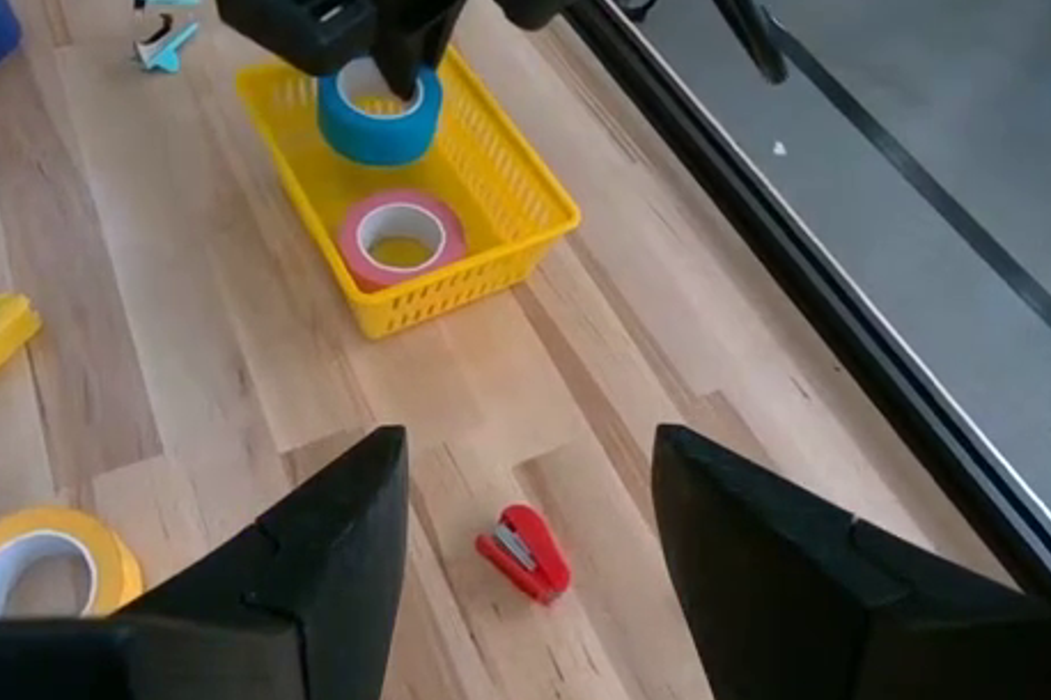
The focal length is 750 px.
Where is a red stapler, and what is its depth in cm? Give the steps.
Pixel: (519, 547)
Opposite edges: (498, 524), (563, 589)
Apparent span = √((563 − 498)² + (589 − 524)²) = 92 px
Actual span ≈ 3.5 cm
Depth = focal length × actual span ÷ apparent span = 750 × 3.5 ÷ 92 = 28.5 cm
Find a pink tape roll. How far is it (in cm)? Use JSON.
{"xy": [398, 214], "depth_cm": 36.8}
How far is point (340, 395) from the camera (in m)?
0.337
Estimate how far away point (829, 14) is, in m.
2.125
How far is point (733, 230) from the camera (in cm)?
42.0
